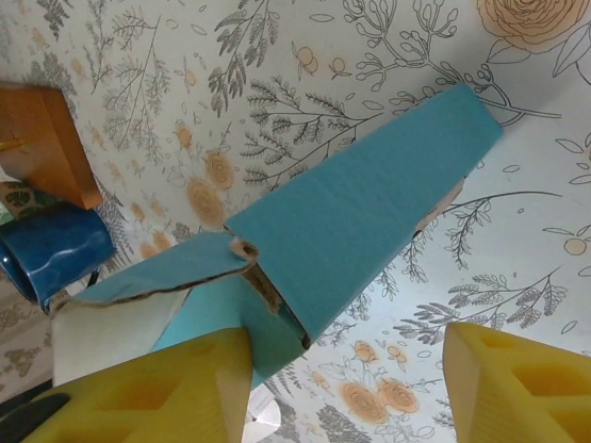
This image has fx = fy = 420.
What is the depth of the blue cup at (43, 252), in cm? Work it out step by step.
Actual size ≈ 11.2 cm
Endpoints: (9, 277), (98, 215)
Apparent size = sqrt((98 - 9)^2 + (277 - 215)^2) = 108 px
Distance from the camera = focal length * actual size / apparent size = 420 * 11.2 / 108 = 43.6 cm
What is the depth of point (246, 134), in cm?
26.1
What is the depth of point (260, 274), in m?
0.085
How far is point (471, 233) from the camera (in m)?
0.199
